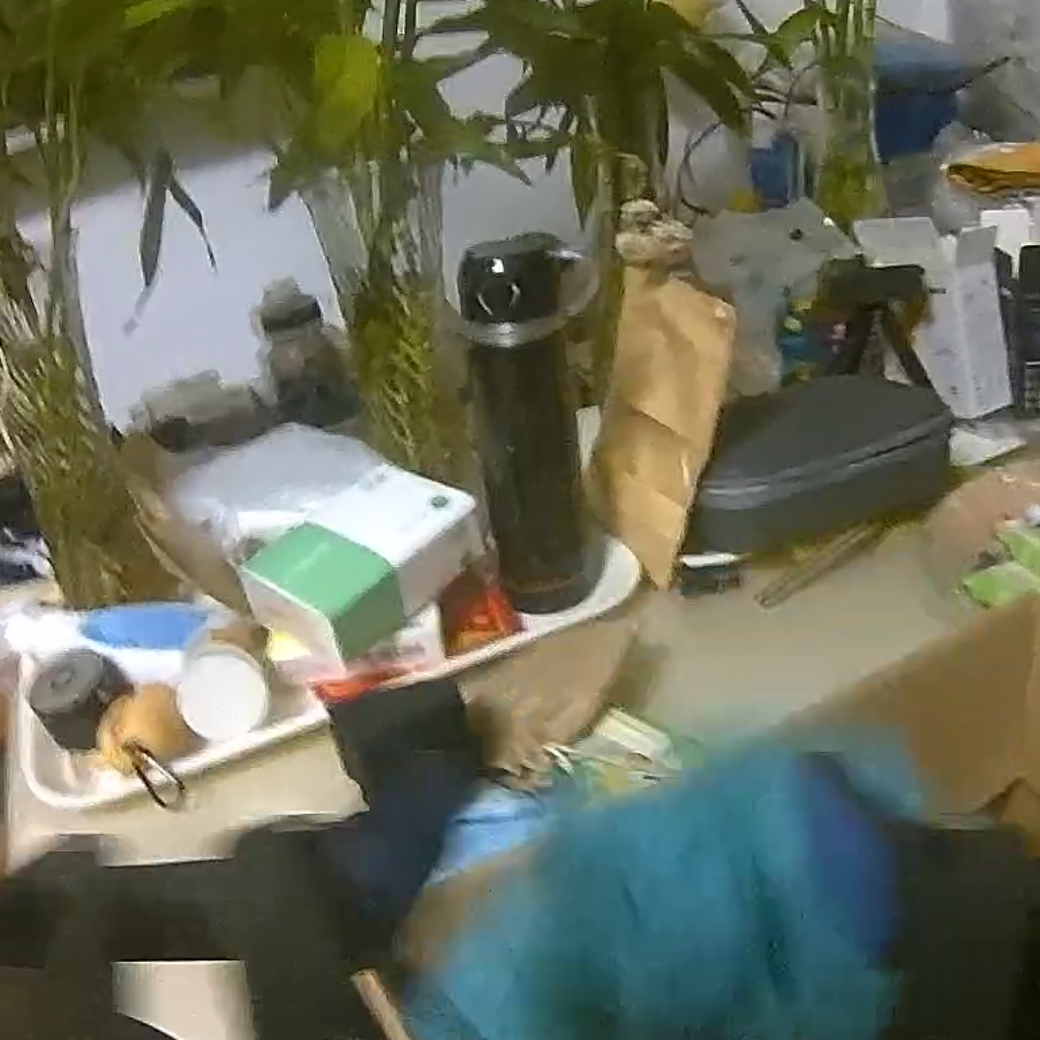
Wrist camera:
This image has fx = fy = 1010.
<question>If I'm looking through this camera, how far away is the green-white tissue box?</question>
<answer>Roughly 58.3 centimeters.</answer>
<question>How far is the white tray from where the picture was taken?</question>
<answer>Roughly 53.2 centimeters.</answer>
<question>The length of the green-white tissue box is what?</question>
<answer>Roughly 14.4 centimeters.</answer>
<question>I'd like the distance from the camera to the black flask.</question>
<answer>Roughly 56.4 centimeters.</answer>
